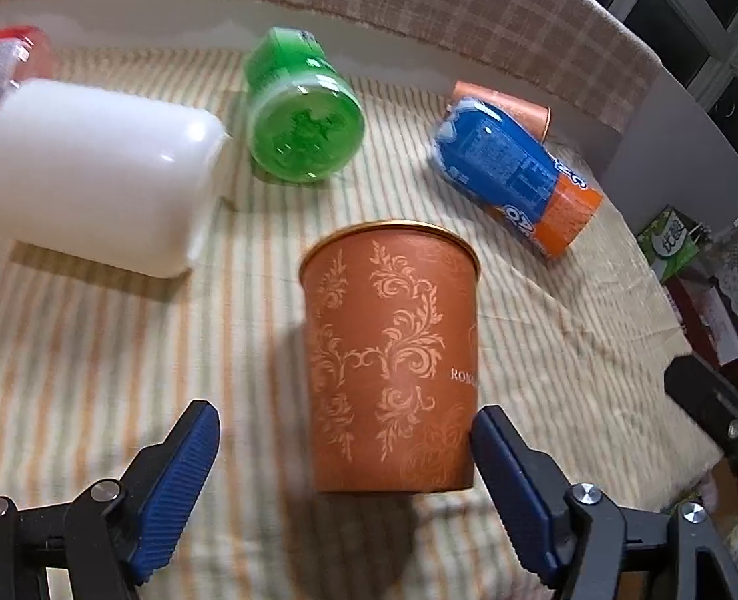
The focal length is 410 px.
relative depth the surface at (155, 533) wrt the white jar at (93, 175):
-0.047 meters
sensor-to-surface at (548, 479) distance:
0.078 meters
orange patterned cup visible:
yes
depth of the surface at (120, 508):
0.061 meters
